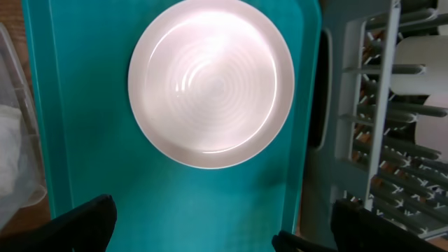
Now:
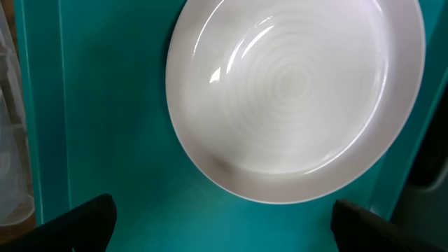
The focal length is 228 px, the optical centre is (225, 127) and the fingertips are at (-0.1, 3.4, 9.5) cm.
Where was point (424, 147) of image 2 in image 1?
[313, 119]
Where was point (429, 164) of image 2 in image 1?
[317, 131]
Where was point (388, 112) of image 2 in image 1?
[282, 98]
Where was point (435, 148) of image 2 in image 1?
[318, 119]
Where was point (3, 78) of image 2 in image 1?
[21, 103]
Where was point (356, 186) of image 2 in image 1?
[278, 153]
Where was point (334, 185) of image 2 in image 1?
[259, 148]
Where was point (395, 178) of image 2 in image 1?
[299, 144]
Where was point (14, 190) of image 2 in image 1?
[31, 181]
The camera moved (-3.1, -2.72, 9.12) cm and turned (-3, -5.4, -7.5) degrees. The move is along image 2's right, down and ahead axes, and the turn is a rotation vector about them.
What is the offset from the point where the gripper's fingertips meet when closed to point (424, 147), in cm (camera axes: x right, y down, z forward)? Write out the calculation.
Match in image 1: (313, 119)
Lens distortion: small
Corrected for the turn = (313, 119) rotated by (3, 5.4, 7.5) degrees = (340, 120)
Shift in x = 340 - 424 = -84 px
Pixels from centre = 340 - 225 = 115 px
Depth = (focal length * move right - pixels from centre * move ahead) / shift = (228 * (-3.1) - 115 * 9.12) / (-84) = (-706.8 - 1048.8) / (-84) = -1755.6 / (-84) = 20.9 cm
Right of the camera ~ 18.5 cm
Down from the camera ~ 1.9 cm
From the fingertips = (right, down, depth) - fingertips = (18.5, 1.9, 20.9) - (-0.1, 3.4, 9.5) = (18.6, -1.5, 11.4) cm
Would the fingertips close on that exact spot? no
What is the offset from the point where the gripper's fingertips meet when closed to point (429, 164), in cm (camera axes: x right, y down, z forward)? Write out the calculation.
Match in image 1: (317, 131)
Lens distortion: small
Corrected for the turn = (317, 131) rotated by (3, 5.4, 7.5) degrees = (342, 133)
Shift in x = 342 - 429 = -87 px
Pixels from centre = 342 - 225 = 117 px
Depth = (focal length * move right - pixels from centre * move ahead) / shift = (228 * (-3.1) - 117 * 9.12) / (-87) = (-706.8 - 1067.04) / (-87) = -1773.84 / (-87) = 20.4 cm
Right of the camera ~ 18.5 cm
Down from the camera ~ 3.4 cm
From the fingertips = (right, down, depth) - fingertips = (18.5, 3.4, 20.4) - (-0.1, 3.4, 9.5) = (18.6, 0.0, 10.9) cm
Would the fingertips close on that exact spot? no
